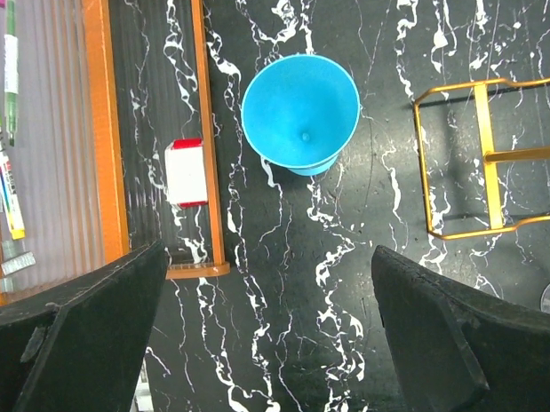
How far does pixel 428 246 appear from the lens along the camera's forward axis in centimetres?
39.9

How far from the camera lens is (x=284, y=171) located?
418mm

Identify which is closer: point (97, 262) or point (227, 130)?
point (97, 262)

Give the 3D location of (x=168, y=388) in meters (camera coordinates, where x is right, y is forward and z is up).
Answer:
(-0.140, 0.450, -0.239)

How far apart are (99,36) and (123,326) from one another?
262mm

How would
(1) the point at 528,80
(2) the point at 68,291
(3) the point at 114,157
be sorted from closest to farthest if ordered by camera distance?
1. (2) the point at 68,291
2. (3) the point at 114,157
3. (1) the point at 528,80

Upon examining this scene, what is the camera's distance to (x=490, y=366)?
0.07 metres

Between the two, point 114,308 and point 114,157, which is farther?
point 114,157

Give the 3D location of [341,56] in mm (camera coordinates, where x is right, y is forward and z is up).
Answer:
(77, 405, 174)

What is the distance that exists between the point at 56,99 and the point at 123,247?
0.14 m

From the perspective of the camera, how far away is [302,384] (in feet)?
1.40

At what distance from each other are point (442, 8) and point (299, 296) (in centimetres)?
36.7

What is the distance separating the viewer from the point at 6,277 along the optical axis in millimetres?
297

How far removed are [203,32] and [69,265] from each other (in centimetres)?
30.2

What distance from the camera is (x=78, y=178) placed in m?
0.30

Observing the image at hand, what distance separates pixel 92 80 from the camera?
28.2 centimetres

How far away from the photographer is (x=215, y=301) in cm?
43.6
